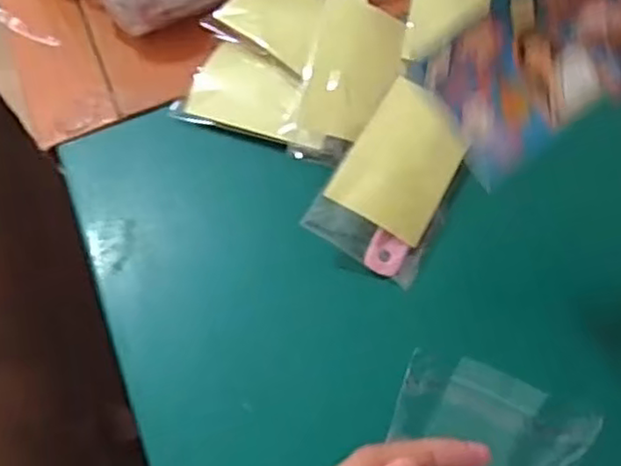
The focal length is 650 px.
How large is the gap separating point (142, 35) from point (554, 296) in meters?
0.322

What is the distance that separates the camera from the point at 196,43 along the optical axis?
0.458 metres

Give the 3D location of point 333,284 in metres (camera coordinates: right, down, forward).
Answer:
(0.015, 0.027, 0.369)

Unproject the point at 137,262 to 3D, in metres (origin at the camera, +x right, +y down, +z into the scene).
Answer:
(-0.092, 0.014, 0.394)

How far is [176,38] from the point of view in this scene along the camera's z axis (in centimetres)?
46.3

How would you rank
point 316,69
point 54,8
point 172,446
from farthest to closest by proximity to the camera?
point 54,8
point 316,69
point 172,446

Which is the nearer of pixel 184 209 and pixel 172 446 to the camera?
pixel 172 446

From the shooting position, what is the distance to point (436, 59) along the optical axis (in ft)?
0.884

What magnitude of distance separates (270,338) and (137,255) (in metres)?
0.093

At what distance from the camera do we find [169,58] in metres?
0.458

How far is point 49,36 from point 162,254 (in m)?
0.194

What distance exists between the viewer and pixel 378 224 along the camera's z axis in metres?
0.368

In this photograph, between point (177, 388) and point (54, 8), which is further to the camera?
point (54, 8)

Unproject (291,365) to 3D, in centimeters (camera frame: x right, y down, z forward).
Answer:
(-0.7, 6.7, 35.5)

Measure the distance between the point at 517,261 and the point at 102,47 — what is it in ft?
1.034

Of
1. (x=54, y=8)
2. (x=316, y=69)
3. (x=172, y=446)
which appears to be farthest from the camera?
(x=54, y=8)

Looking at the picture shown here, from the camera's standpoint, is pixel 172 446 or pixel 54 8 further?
pixel 54 8

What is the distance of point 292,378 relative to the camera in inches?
13.90

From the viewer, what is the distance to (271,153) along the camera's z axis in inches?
15.94

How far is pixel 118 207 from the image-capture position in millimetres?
413

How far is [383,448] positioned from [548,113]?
0.143m

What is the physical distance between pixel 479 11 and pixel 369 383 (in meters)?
0.199

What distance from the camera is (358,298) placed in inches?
14.36
